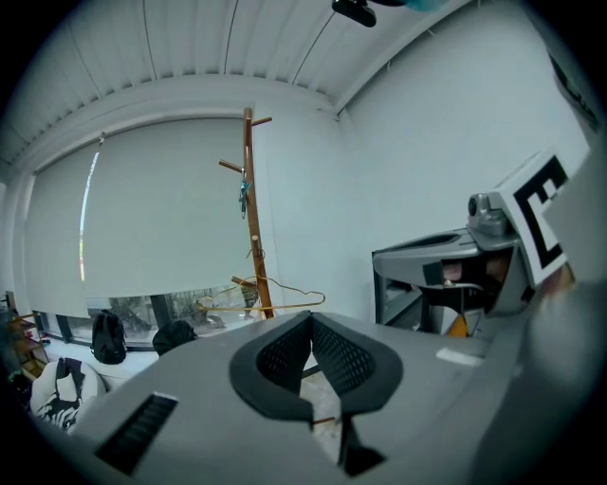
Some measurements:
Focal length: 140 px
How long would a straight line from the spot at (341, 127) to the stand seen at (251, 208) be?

1.68 m

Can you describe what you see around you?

I'm in a room with pale walls and a ribbed white ceiling, and my dark gripper fingers with a mesh-like texture are in front of me. A coat rack with a hanger on it stands near a large window with its blind mostly lowered, and dark bags sit near the bottom of the window. On the right there's a grey device and a white panel with a bold black pattern.

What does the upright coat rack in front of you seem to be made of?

Wood

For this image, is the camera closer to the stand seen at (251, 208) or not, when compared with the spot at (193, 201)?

yes

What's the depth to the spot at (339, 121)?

1.38 m

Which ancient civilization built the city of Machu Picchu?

The Inca built Machu Picchu in the 15th century.

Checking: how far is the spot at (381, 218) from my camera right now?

1.21 m

